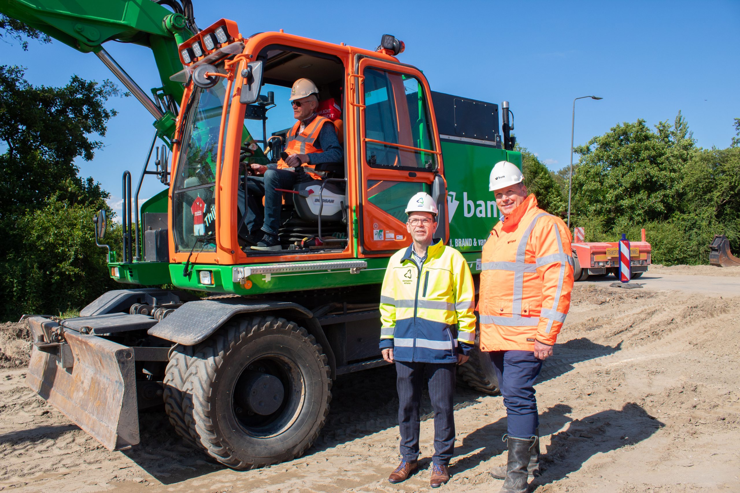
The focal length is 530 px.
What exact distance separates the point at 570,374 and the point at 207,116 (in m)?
5.01

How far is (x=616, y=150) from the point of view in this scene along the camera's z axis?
1116 inches

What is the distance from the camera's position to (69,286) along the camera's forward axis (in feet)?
30.3

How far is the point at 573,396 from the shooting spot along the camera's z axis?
5.42 meters

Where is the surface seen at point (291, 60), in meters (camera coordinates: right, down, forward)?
(-0.70, -1.66, 4.72)

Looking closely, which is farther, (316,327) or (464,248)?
(464,248)

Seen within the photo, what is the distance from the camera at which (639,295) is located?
38.2 ft

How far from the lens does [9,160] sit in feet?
33.5

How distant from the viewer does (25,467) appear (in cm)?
387

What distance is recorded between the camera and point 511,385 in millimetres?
3393

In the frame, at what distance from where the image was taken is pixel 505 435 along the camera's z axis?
3.68 metres

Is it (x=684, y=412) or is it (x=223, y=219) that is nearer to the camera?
(x=223, y=219)

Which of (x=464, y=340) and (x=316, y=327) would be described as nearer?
(x=464, y=340)

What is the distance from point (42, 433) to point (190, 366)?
1.90 m

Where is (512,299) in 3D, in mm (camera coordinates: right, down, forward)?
(919, 345, 3416)

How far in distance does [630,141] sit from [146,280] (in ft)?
95.0

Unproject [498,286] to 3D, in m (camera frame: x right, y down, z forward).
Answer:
(0.85, 0.26, 3.49)

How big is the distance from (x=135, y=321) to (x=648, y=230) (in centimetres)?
2588

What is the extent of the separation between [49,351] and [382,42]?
3.91m

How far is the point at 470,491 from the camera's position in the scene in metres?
3.36

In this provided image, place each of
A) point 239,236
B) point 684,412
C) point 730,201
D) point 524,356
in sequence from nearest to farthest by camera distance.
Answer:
point 524,356
point 239,236
point 684,412
point 730,201

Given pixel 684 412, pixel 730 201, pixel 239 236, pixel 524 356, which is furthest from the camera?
pixel 730 201

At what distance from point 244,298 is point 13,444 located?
2.20m
